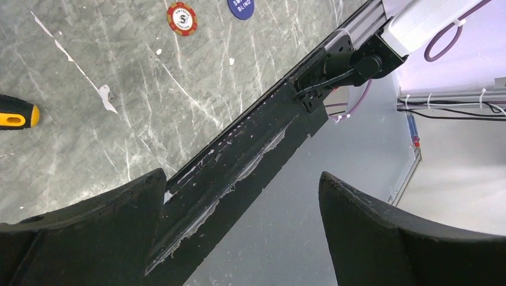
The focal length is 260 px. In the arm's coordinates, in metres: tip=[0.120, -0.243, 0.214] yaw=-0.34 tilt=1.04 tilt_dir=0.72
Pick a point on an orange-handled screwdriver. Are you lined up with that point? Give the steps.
Orange-handled screwdriver: at (19, 114)
Where the gripper would land if lowered vertically: (137, 153)
Error right in the picture: about -0.104 m
Error up in the picture: about 0.039 m
Picture right, in the arm's axes = (cos(yaw), sin(yaw)) = (cos(-0.34), sin(-0.34)) = (0.943, -0.333)
Picture up, in the arm's axes = (-sin(yaw), cos(yaw)) = (0.333, 0.943)
Move = error right * picture right + error up * picture up = -0.104 * (0.943, -0.333) + 0.039 * (0.333, 0.943) = (-0.085, 0.071) m
Target = tip + move = (0.120, -0.243) + (-0.085, 0.071) = (0.035, -0.172) m
Length of the move = sqrt((-0.085)^2 + 0.071^2) = 0.111 m
Lined up (within 0.02 m)? 0.111 >= 0.02, so no
